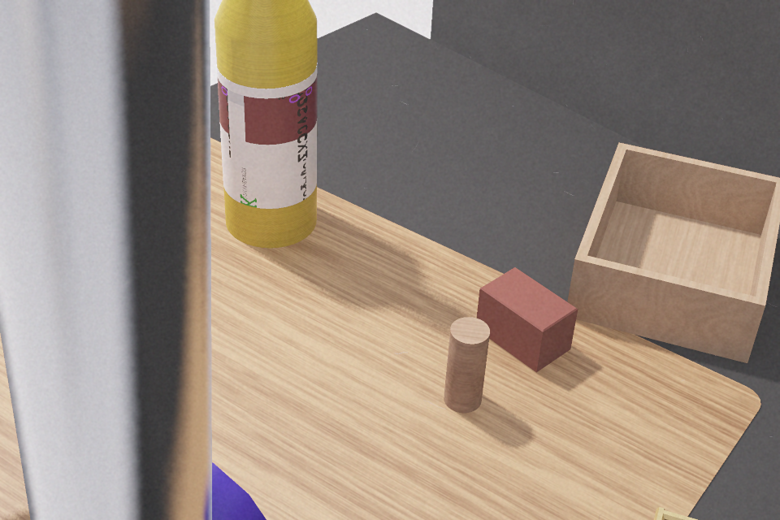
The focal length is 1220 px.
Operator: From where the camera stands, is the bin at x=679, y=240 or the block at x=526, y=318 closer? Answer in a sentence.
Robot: Between the bin at x=679, y=240 and the block at x=526, y=318, the one closer to the camera is the block.
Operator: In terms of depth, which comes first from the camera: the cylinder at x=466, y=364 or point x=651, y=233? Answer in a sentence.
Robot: Checking the cylinder at x=466, y=364 against point x=651, y=233, the one with less depth is the cylinder at x=466, y=364.
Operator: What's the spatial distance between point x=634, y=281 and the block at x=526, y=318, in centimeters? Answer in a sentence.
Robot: Measured point to point, point x=634, y=281 and the block at x=526, y=318 are 9 cm apart.
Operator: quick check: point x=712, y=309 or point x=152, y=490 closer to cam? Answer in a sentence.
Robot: The nearer to the camera, of point x=712, y=309 and point x=152, y=490, is point x=152, y=490.
